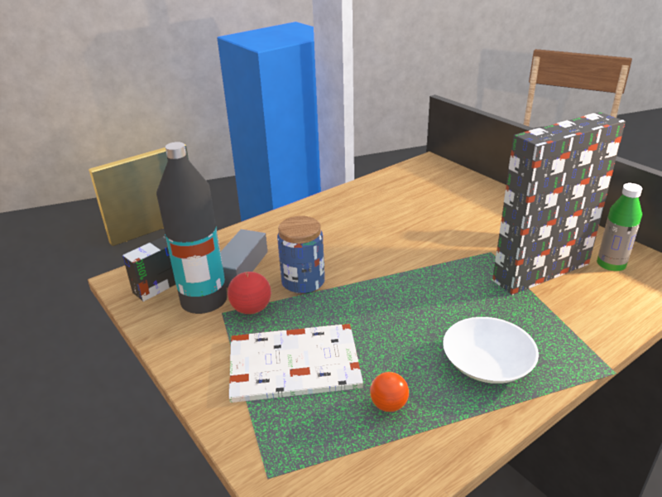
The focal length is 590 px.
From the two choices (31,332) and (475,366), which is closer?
(475,366)

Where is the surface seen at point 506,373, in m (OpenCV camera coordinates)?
(0.275, 0.196, 0.919)

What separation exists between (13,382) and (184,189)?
5.602 feet

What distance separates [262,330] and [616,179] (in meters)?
0.79

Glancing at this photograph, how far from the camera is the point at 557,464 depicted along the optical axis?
65.71 inches

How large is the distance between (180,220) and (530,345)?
1.971ft

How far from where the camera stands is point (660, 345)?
4.159ft

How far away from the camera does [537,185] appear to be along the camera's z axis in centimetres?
97.1

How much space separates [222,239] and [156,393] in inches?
43.27

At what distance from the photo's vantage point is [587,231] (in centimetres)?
110.5

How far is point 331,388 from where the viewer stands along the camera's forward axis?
0.90 meters

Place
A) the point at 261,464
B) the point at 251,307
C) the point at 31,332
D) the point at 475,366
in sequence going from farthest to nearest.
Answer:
1. the point at 31,332
2. the point at 251,307
3. the point at 475,366
4. the point at 261,464

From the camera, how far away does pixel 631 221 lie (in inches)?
42.61

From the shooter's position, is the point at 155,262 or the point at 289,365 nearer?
the point at 289,365

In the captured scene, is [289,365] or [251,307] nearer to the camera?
[289,365]

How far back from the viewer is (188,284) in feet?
3.41

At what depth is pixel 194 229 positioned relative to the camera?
98.0 cm

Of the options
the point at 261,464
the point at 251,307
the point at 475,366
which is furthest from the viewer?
the point at 251,307

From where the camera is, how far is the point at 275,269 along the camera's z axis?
3.887 ft

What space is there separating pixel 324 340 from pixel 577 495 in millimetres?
1106

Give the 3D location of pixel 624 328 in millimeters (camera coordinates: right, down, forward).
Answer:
(503, 137, 1006)

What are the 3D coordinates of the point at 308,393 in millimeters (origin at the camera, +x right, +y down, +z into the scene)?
(-35, 222, 901)

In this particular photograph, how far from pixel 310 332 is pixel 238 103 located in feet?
5.07
